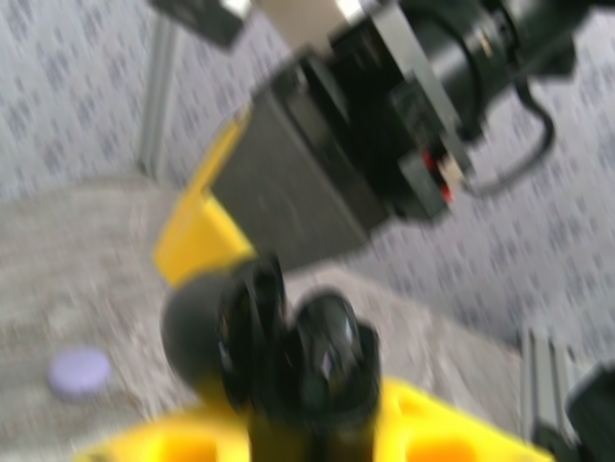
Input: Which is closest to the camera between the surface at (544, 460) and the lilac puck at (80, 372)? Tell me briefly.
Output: It's the surface at (544, 460).
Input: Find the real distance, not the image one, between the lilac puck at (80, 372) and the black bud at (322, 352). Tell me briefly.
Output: Around 386 mm, point to point.
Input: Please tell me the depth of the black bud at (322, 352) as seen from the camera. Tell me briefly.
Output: The black bud at (322, 352) sits about 70 mm away.
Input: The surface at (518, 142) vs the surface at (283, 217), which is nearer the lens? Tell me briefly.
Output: The surface at (283, 217) is nearer.
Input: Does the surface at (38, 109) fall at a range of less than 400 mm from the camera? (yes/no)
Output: no
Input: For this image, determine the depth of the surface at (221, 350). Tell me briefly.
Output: Estimated at 67 mm.
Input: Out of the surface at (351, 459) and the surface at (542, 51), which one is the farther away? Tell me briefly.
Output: It would be the surface at (542, 51).
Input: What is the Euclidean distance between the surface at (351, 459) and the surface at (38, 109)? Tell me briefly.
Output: They're about 734 mm apart.
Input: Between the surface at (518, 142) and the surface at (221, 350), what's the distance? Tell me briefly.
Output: ~668 mm
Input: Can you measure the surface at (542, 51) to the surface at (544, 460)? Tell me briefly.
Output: approx 173 mm
